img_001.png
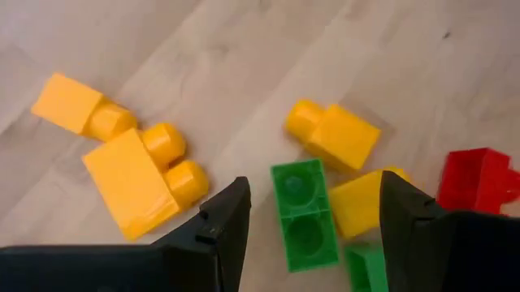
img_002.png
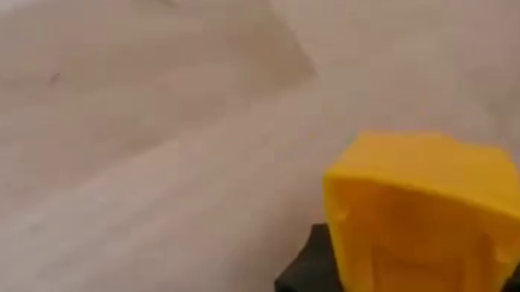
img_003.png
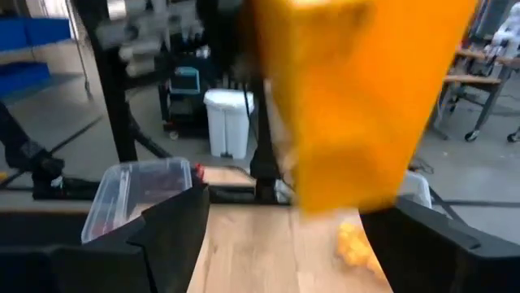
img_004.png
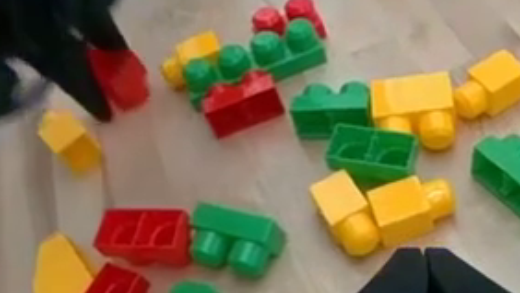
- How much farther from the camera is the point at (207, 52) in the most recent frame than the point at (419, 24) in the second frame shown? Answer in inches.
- 15.6 inches
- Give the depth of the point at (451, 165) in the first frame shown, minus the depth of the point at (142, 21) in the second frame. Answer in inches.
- 2.2 inches
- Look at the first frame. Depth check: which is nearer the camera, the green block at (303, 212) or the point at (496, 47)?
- the green block at (303, 212)
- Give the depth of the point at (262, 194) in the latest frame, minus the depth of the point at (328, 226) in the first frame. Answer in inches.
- 12.5 inches
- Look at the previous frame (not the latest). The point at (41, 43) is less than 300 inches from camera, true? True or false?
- true
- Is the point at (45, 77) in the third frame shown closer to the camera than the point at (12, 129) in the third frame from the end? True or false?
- false
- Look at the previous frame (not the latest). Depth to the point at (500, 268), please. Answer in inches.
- around 2.0 inches
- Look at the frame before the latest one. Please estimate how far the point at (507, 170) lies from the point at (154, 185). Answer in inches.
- around 135.7 inches
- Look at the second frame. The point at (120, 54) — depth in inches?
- around 5.0 inches
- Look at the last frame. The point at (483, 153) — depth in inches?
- around 15.8 inches
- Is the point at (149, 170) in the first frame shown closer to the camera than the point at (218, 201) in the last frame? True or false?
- true
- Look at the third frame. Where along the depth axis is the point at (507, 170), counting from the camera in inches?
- around 105.3 inches
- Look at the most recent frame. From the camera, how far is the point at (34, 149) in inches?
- around 23.0 inches
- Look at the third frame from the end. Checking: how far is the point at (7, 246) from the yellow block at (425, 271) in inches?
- around 3.3 inches
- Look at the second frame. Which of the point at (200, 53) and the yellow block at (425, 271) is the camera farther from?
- the point at (200, 53)
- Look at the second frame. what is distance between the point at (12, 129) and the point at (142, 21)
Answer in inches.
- around 1.7 inches
